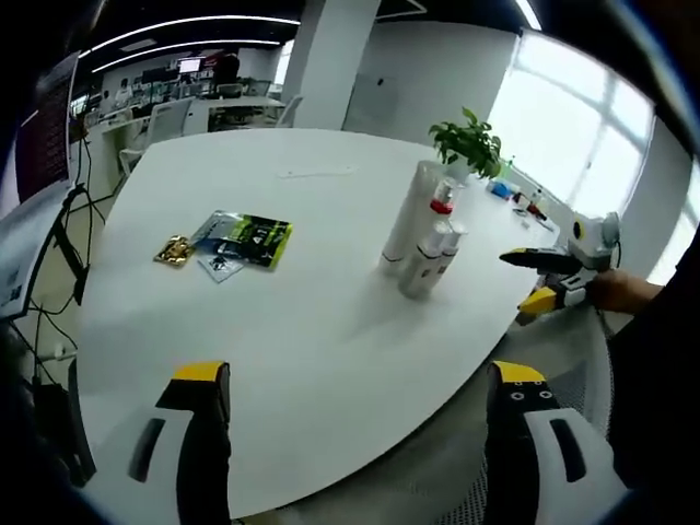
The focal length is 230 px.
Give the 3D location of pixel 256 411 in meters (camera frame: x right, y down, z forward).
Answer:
(-0.097, 0.146, 0.177)

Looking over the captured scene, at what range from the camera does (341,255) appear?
377 millimetres

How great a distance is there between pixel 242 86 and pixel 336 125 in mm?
1508

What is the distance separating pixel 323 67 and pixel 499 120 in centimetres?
219.6

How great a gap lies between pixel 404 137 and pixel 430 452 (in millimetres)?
3277

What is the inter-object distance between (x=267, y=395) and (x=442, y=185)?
338 mm

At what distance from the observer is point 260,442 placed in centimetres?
15.5

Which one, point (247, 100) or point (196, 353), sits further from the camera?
point (247, 100)

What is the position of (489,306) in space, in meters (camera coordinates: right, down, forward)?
(0.251, 0.083, 0.376)

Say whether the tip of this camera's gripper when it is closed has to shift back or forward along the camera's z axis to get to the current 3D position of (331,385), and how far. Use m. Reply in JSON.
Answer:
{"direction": "forward", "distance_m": 0.096}

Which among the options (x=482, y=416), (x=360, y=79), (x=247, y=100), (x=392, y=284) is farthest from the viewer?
(x=360, y=79)

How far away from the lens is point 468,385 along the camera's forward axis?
0.853ft

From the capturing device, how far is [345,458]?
0.163 metres

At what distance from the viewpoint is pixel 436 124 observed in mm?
2360

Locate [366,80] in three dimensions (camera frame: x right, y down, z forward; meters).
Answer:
(0.189, -2.893, 2.848)

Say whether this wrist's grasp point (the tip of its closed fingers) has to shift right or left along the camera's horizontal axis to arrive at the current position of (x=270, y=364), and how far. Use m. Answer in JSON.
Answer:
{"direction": "left", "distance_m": 0.088}

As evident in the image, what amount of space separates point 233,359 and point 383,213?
42.8cm

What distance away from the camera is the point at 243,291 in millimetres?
277

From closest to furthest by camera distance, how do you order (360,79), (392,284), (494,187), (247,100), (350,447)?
1. (350,447)
2. (392,284)
3. (494,187)
4. (247,100)
5. (360,79)

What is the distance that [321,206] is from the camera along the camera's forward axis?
0.478m

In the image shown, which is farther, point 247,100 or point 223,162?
point 247,100

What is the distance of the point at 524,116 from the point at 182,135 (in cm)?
321.8

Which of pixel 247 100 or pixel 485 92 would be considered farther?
pixel 247 100

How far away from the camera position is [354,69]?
2.323m

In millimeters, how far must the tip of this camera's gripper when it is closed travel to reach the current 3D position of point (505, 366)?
85

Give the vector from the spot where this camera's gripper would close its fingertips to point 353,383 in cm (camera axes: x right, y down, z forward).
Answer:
(0.1, 8.2, 10.4)

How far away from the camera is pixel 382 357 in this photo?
10.27 inches
